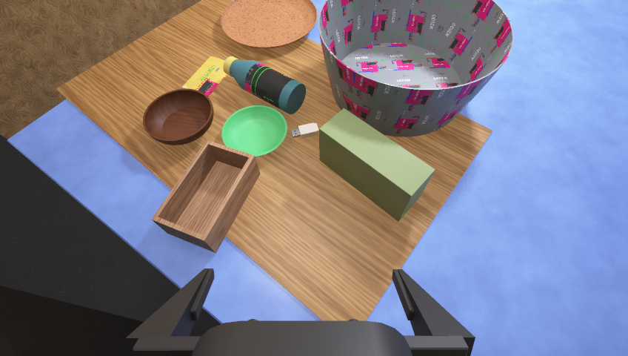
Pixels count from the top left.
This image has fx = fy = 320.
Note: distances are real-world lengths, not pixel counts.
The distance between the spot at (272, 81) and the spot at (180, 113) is 6.1 inches.
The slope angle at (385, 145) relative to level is 0 degrees.
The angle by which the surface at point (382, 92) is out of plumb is 8 degrees.
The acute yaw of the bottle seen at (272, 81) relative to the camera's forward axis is 53 degrees.
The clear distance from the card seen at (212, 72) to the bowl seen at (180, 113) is 1.1 inches.
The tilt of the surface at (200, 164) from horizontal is 90 degrees.
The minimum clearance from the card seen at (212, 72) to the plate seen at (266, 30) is 1.4 inches.
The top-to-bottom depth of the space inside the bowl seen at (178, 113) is 1.0 inches.
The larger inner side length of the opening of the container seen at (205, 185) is 4.4 inches.
